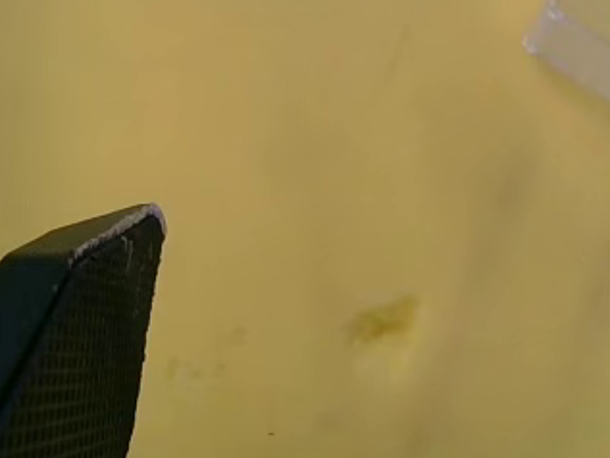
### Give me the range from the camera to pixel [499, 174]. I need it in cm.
18.9 cm, roughly.

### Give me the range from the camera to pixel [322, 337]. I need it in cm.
About 17.7 cm from the camera.

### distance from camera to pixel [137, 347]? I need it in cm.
Maybe 9.5 cm.

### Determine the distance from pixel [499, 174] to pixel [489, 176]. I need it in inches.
Roughly 0.1 in in a straight line.

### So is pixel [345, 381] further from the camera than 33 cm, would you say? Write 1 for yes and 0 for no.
0

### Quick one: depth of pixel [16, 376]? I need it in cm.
6.3 cm.

